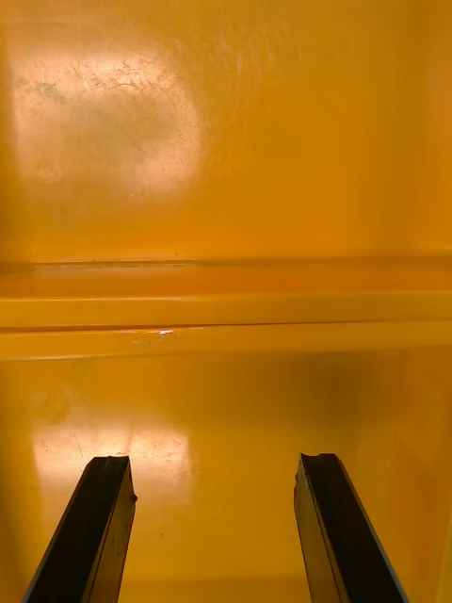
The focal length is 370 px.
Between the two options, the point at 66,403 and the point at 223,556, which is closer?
the point at 66,403

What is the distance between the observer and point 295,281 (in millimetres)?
196

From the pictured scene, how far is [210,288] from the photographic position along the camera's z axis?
0.188 m

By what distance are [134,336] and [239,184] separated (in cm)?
11.1

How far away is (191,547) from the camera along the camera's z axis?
296 millimetres

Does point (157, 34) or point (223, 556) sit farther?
point (223, 556)

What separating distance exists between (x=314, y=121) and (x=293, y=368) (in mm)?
158

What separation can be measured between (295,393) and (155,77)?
0.219 metres

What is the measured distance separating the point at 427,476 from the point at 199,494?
16.0 centimetres

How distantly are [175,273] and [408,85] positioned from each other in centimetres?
17.2

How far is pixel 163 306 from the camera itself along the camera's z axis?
0.178 m

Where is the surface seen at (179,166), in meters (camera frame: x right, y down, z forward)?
(-0.022, -0.075, 0.221)

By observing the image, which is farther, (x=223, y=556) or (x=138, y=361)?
(x=223, y=556)

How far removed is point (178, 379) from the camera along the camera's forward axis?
10.09 inches

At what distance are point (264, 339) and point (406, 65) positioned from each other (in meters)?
0.176

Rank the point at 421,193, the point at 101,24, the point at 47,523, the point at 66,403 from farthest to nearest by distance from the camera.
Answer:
the point at 47,523 > the point at 66,403 > the point at 421,193 > the point at 101,24

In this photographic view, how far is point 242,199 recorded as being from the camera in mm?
226

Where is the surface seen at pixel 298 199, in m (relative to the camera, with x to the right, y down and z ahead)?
(0.050, -0.057, 0.226)

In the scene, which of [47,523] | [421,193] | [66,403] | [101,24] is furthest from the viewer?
[47,523]

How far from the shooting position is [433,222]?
0.757ft

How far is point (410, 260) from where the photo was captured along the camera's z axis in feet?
0.770

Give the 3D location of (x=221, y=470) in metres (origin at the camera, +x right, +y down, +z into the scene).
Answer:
(0.004, 0.134, 0.276)

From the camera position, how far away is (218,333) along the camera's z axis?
7.13 inches
